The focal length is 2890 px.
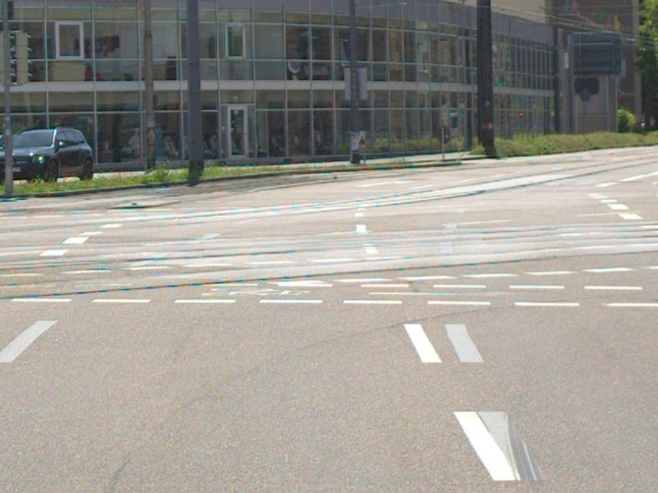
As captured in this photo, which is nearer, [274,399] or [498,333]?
[274,399]

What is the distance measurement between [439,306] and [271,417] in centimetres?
801

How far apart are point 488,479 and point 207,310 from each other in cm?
998

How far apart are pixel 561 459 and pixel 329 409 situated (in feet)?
8.30

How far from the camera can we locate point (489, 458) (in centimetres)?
1373

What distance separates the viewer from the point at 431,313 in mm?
22822

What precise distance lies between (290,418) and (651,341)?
5324 mm

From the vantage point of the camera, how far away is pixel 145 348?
1963 cm

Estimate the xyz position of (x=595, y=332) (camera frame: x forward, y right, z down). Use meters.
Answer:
(21.10, 1.93, 0.62)

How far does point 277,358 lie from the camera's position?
62.7 ft

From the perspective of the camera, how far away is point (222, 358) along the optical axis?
19.1 m

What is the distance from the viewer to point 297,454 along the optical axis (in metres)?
13.8

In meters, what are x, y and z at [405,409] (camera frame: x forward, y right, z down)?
(16.03, 0.42, 0.90)

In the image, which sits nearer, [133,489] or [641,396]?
[133,489]

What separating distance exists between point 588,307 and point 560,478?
1050 cm

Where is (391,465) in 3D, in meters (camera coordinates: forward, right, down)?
(13.30, 0.28, 1.00)

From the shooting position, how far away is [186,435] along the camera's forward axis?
1469cm

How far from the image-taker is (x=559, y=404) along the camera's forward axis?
53.8ft

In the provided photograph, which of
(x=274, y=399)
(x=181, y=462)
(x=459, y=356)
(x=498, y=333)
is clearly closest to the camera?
(x=181, y=462)

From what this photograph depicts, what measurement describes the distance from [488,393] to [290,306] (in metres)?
6.62

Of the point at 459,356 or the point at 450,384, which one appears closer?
the point at 450,384

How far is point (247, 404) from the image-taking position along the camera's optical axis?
16354mm

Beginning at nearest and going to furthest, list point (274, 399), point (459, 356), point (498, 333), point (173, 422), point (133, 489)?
point (133, 489) < point (173, 422) < point (274, 399) < point (459, 356) < point (498, 333)
